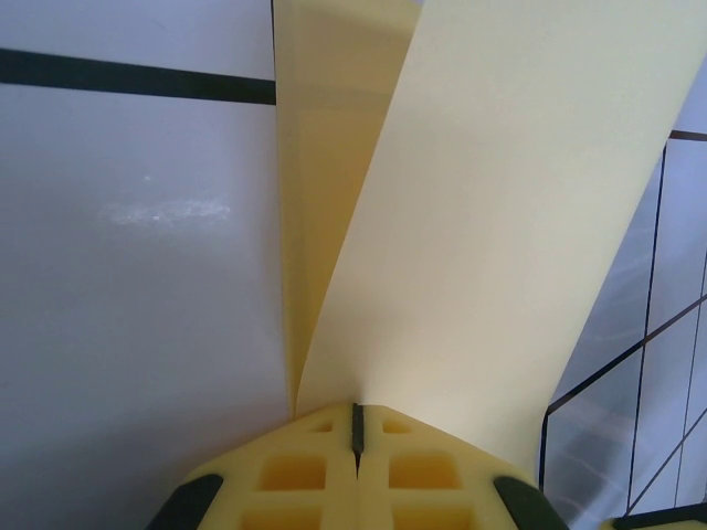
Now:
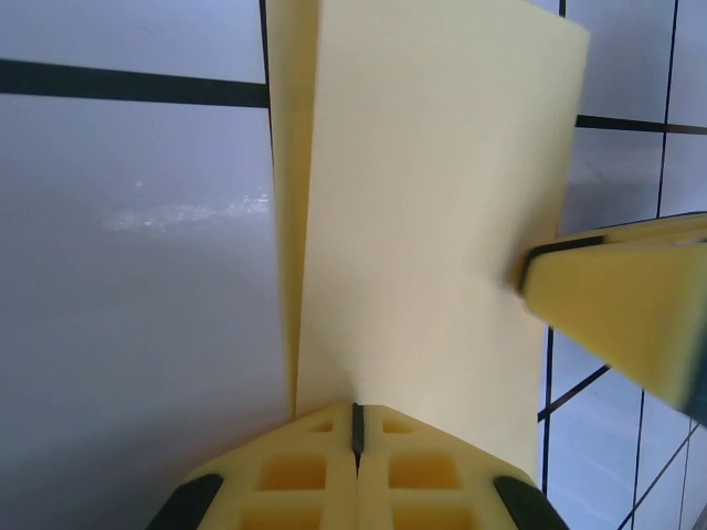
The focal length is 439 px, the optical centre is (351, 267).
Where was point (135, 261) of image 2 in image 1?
[141, 255]
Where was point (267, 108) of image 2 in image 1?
[275, 105]
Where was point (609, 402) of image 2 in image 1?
[605, 406]
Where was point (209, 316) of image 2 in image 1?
[213, 312]
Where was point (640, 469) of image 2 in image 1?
[634, 473]
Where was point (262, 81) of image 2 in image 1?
[272, 77]
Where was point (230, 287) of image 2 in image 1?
[235, 284]
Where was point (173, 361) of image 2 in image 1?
[178, 357]
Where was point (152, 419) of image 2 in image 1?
[156, 414]
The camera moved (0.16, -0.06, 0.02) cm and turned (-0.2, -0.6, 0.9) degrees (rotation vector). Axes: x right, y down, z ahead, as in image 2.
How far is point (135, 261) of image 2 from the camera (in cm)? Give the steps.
In image 1: (141, 255)
Lens distortion: small
With the camera's turn undone = (141, 255) rotated by (0.2, 0.6, -0.9) degrees = (146, 257)
Shift in x = 146 − 135 = 11 px
Pixels from centre = 146 − 351 = -205 px
Depth = (focal length × move right − pixels from centre × move ahead) ÷ shift = (439 × 0.16 − (-205) × 0.02) ÷ 11 = (70.24 − (-4.1)) ÷ 11 = 74.34 ÷ 11 = 6.8 cm
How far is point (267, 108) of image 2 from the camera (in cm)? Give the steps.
In image 1: (275, 105)
Lens distortion: small
With the camera's turn undone = (275, 105) rotated by (0.2, 0.6, -0.9) degrees = (277, 105)
Shift in x = 277 − 267 = 10 px
Pixels from centre = 277 − 351 = -74 px
Depth = (focal length × move right − pixels from centre × move ahead) ÷ shift = (439 × 0.16 − (-74) × 0.02) ÷ 10 = (70.24 − (-1.48)) ÷ 10 = 71.72 ÷ 10 = 7.2 cm
